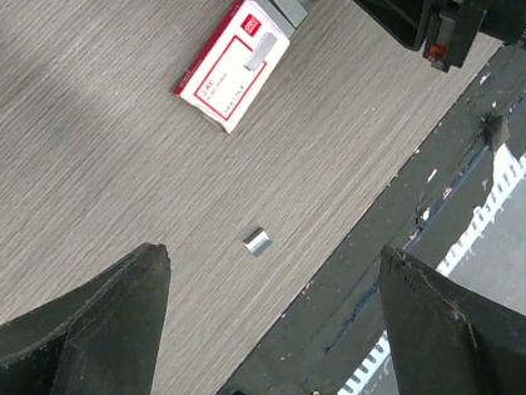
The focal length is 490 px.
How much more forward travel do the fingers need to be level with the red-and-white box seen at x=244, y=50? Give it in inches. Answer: 6.5 in
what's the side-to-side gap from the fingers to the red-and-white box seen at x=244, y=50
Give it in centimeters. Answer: Left: 1.7 cm
